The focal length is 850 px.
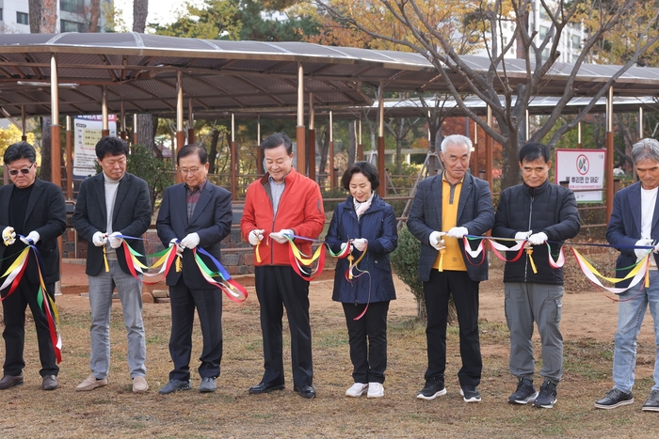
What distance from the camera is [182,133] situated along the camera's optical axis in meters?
13.6

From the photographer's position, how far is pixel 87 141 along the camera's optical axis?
61.3 ft

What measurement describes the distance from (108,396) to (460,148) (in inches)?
118

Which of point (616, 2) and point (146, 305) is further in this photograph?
point (616, 2)

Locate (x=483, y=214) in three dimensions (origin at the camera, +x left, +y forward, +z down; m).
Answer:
(-1.05, 5.82, -0.03)

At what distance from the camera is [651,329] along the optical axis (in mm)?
9023

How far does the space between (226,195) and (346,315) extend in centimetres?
124

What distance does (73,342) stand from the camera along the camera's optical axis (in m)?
8.41

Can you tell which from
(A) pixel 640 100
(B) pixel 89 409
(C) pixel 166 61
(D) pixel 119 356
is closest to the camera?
(B) pixel 89 409

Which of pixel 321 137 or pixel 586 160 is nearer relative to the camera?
pixel 586 160

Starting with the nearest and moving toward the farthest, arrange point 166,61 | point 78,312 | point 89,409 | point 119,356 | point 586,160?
point 89,409, point 119,356, point 78,312, point 166,61, point 586,160

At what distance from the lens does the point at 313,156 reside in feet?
57.2

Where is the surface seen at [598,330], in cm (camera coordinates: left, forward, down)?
(-286, 905, 118)

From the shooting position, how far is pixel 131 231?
20.0ft

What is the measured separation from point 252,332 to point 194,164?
11.0ft

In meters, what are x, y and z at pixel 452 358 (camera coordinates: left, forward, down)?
(-1.09, 7.53, 1.23)

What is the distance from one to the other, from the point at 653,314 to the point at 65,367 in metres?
4.68

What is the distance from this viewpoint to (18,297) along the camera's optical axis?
20.8 feet

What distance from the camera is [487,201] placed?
5.88 metres

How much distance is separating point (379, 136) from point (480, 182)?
9096mm

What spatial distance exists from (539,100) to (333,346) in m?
14.8

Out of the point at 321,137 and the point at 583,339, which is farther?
the point at 321,137

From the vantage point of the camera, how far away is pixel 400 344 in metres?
8.21
